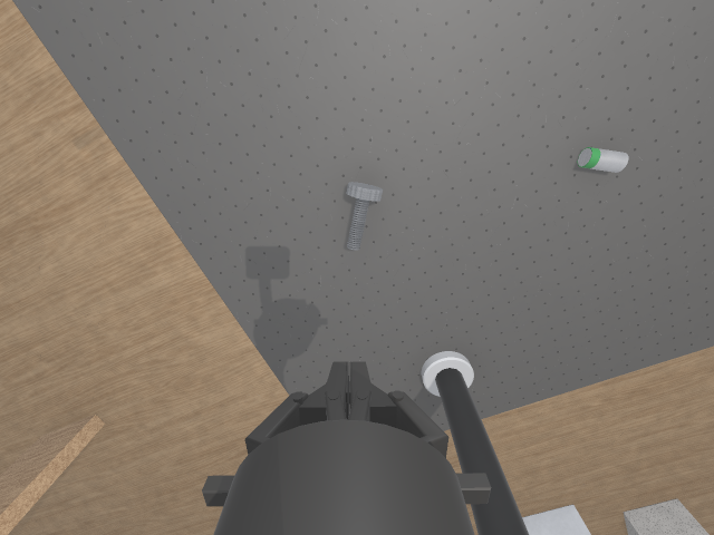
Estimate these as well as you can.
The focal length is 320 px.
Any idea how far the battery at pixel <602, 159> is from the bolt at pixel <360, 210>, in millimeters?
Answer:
322 millimeters
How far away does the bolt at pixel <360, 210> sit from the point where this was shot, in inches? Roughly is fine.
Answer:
17 inches
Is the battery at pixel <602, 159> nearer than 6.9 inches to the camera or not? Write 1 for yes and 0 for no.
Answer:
0
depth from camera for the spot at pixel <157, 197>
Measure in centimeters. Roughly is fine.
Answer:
46 centimeters
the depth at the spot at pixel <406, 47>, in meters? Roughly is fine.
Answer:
0.39 meters
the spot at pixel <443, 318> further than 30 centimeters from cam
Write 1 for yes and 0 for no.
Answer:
1
